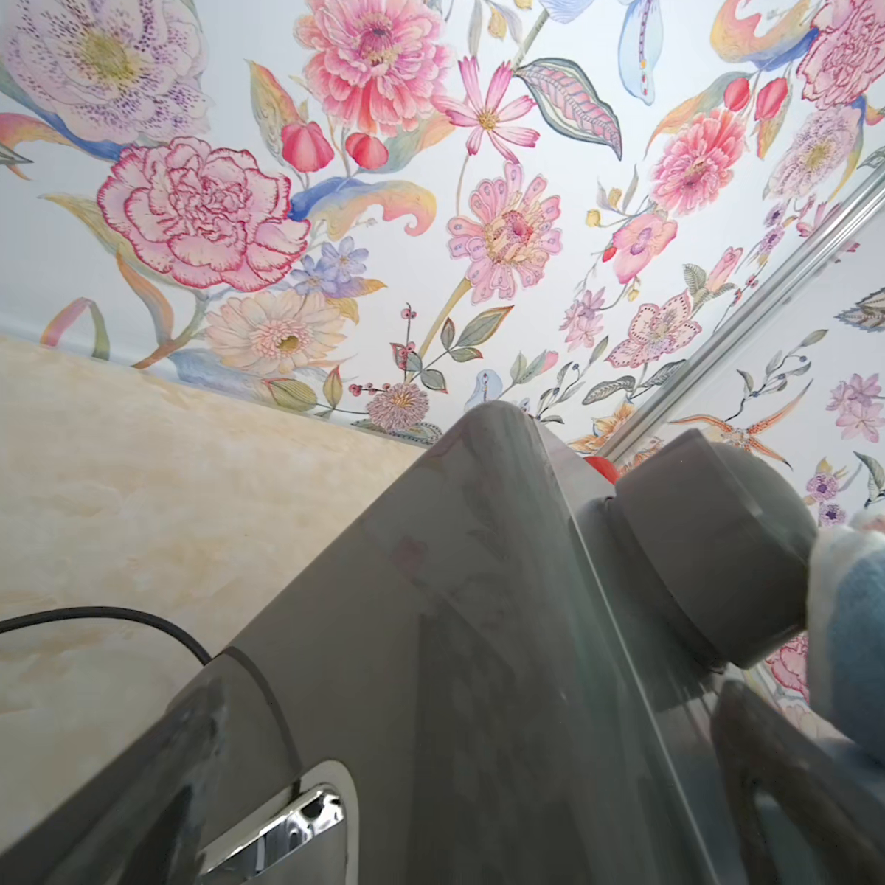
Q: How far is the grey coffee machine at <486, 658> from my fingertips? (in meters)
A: 0.019
